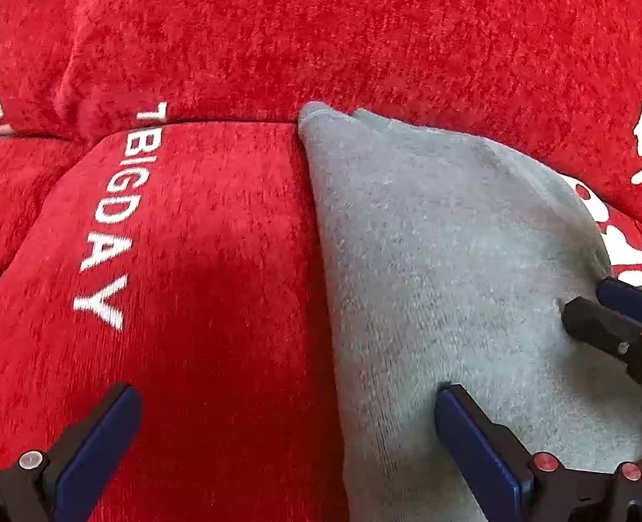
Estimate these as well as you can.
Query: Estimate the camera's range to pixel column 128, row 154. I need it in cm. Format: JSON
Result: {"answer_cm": 24.6}
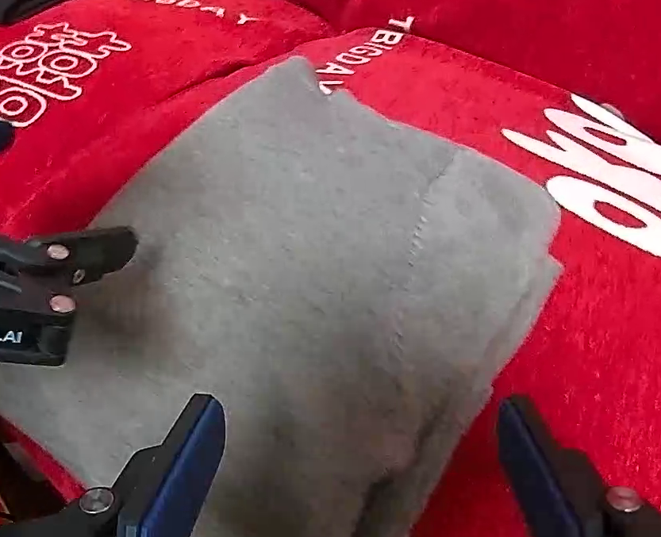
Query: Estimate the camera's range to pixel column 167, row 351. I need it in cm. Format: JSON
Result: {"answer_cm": 18.4}
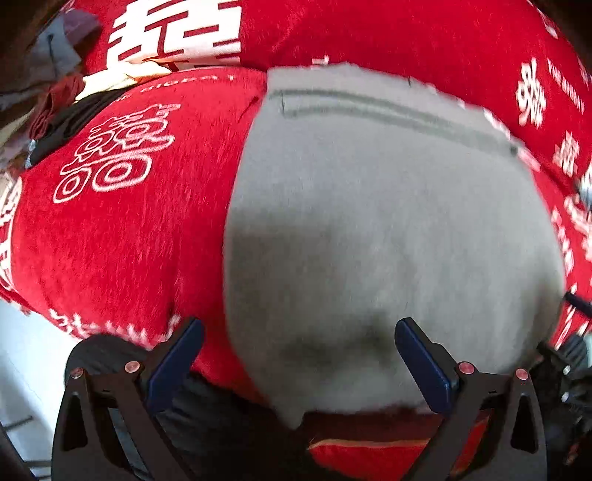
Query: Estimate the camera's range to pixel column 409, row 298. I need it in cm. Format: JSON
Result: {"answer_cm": 13.4}
